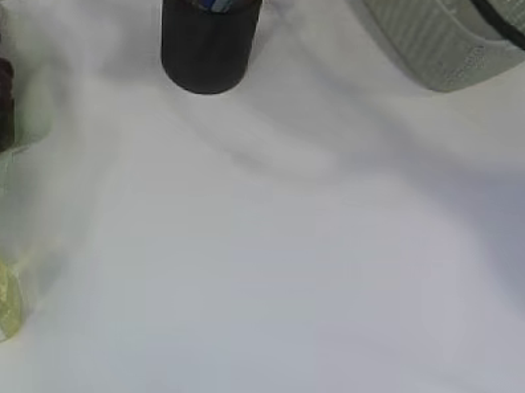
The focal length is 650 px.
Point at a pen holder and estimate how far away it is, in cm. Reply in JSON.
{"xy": [206, 48], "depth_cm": 53.0}
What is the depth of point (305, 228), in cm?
55.7
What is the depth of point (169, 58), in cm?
56.8
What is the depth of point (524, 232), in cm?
58.4
